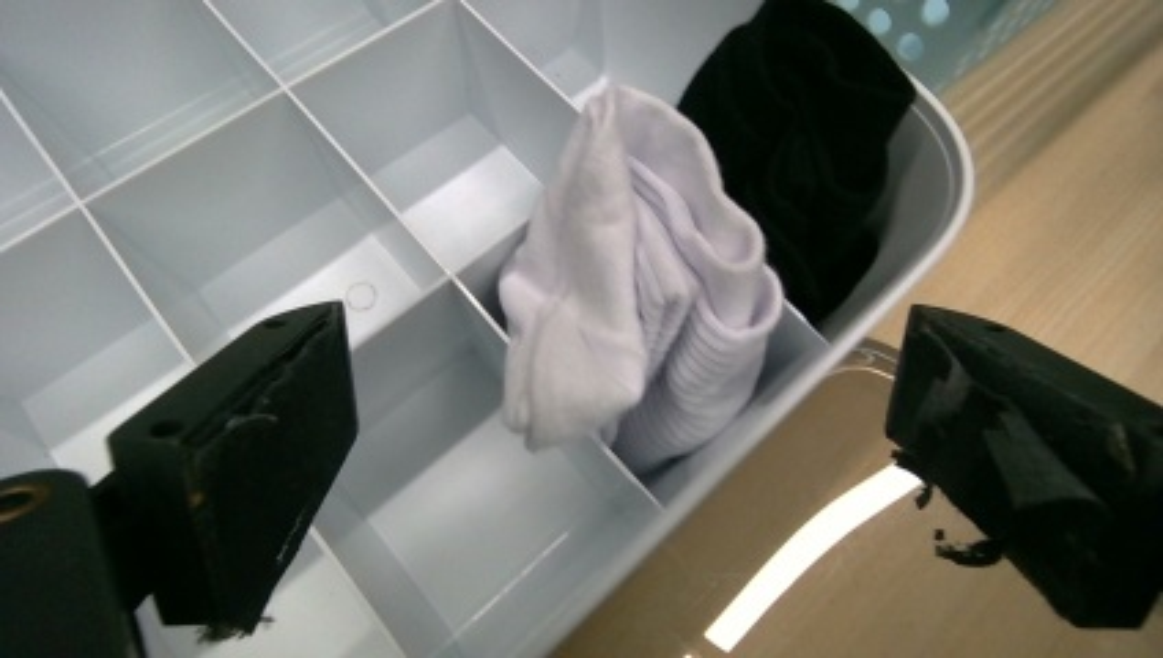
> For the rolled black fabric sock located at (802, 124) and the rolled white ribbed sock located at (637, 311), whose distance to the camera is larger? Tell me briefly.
The rolled black fabric sock lies farther out.
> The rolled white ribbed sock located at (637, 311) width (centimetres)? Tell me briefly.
Roughly 6.6 centimeters.
